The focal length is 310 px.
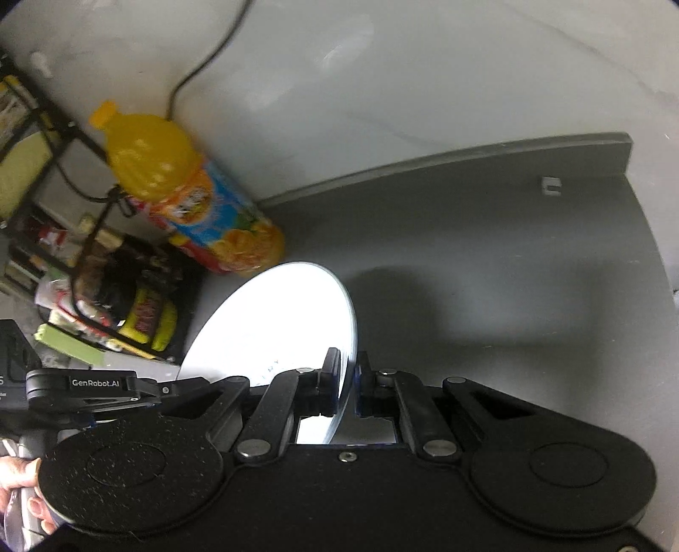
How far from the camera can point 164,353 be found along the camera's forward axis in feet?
1.201

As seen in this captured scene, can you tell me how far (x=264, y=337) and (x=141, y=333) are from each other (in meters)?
0.263

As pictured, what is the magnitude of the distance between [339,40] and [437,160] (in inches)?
6.20

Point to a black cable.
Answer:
(199, 68)

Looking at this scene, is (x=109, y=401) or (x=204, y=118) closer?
(x=109, y=401)

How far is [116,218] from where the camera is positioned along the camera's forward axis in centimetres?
37.0

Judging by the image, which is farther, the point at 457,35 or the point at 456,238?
the point at 456,238

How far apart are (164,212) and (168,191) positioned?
0.025m

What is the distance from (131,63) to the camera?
0.659 feet

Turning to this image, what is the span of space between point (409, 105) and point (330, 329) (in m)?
0.220

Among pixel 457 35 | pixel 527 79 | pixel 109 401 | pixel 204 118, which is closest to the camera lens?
pixel 109 401

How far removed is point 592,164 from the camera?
24.9 cm

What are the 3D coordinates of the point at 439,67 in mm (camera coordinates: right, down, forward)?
(76, -180, 217)

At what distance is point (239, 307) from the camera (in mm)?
211

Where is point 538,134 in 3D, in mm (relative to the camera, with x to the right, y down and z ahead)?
(193, -148, 256)

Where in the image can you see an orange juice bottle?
[191, 204]

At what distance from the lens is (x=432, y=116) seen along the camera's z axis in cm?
26.4

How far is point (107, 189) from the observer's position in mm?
353

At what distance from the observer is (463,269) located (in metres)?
0.289
